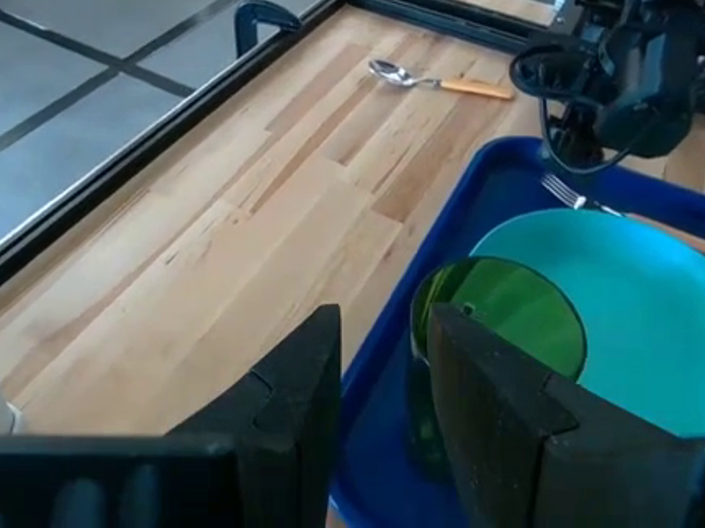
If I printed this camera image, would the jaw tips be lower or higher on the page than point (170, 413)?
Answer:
Higher
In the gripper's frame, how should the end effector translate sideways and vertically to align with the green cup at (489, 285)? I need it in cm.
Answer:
Right 7.9 centimeters, down 8.3 centimeters
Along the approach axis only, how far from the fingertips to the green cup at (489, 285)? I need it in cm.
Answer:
19.9 centimeters
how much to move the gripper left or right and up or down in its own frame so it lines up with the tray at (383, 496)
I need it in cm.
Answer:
Right 1.8 centimeters, down 23.9 centimeters
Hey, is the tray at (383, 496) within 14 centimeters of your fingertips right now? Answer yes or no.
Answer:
No
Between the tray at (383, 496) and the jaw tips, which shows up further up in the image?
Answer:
The jaw tips
